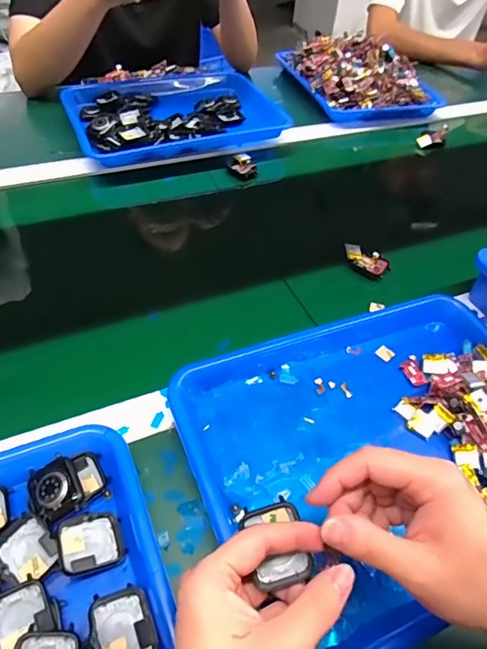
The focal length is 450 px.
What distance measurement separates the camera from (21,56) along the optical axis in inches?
29.52

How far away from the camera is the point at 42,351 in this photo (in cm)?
95.6

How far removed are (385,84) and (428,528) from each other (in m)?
0.810

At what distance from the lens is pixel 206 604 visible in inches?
8.77

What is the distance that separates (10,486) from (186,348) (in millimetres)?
758

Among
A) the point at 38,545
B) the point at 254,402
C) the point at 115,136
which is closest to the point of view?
the point at 38,545

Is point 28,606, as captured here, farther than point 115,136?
No

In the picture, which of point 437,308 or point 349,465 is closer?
point 349,465

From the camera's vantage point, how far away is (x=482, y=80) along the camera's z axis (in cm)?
99.2

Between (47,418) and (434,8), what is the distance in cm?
134.4

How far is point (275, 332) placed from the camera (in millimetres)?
1084

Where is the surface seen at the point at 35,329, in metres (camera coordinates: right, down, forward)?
(-0.438, 0.010, 0.945)

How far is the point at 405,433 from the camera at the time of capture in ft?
1.326

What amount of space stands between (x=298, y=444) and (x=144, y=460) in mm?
131

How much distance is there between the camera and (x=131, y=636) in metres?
0.284

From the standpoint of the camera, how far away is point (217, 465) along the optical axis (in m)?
0.368

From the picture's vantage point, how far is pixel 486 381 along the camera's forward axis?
1.367 feet

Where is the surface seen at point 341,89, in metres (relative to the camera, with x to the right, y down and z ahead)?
(0.175, -0.423, 0.807)

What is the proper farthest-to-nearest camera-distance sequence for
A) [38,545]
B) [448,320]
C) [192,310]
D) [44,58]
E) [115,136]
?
[192,310] → [44,58] → [115,136] → [448,320] → [38,545]

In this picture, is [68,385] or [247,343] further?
[247,343]

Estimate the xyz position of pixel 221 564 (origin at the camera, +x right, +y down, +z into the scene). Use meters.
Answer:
(-0.012, 0.127, 0.237)

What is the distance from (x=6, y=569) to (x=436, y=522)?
27.9 centimetres

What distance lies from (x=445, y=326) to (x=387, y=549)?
0.298 meters
